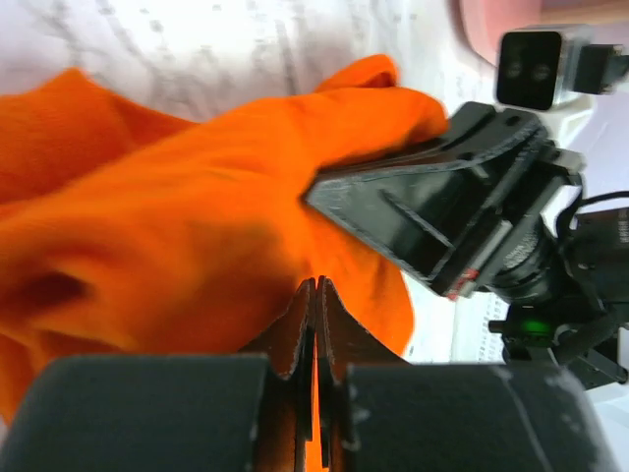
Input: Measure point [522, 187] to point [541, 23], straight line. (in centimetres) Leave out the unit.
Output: 51.5
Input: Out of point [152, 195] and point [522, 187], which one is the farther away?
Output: point [522, 187]
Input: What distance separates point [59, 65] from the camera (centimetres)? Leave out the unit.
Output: 10.1
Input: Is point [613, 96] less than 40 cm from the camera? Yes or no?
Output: No
